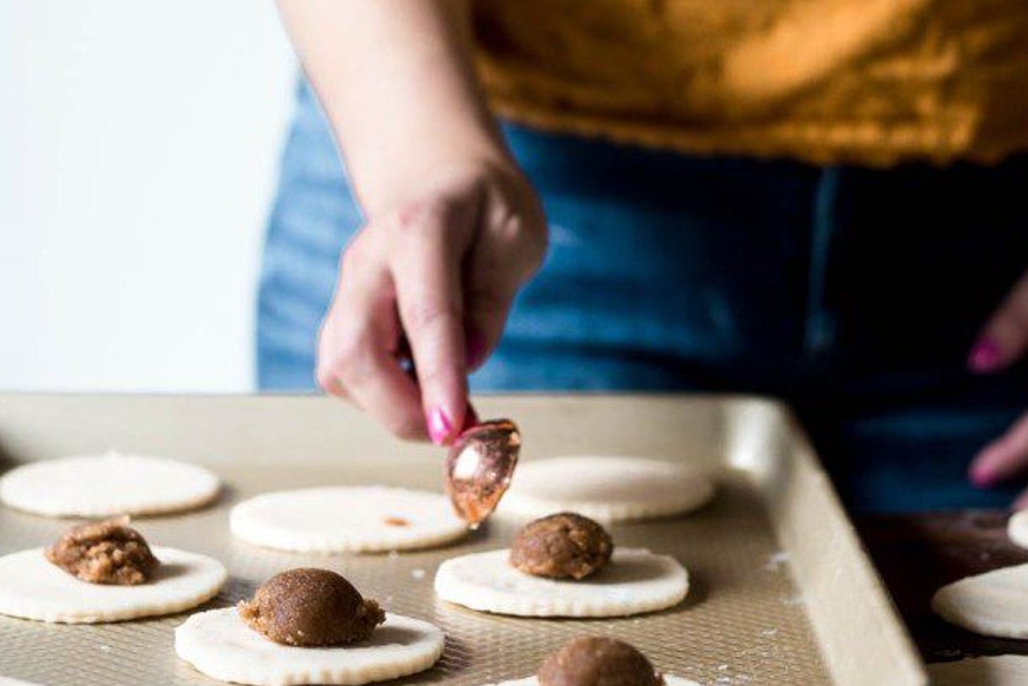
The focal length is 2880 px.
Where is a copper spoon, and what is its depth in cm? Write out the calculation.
Position in the image: (481, 468)
Edge pixels: (463, 518), (500, 418)
Size in the image = √((500 − 463)² + (518 − 418)²) = 107 px
Physical size ≈ 3.5 cm
Depth = focal length × physical size ÷ size in the image = 2880 × 3.5 ÷ 107 = 94.2 cm
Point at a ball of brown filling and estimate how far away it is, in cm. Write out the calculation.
Position in the image: (310, 610)
Edge pixels: (238, 605), (382, 614)
Size in the image = √((382 − 238)² + (614 − 605)²) = 144 px
Physical size ≈ 4.4 cm
Depth = focal length × physical size ÷ size in the image = 2880 × 4.4 ÷ 144 = 88.0 cm
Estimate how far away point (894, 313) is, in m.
1.108
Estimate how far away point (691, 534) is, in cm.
101.0
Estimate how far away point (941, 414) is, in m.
1.138
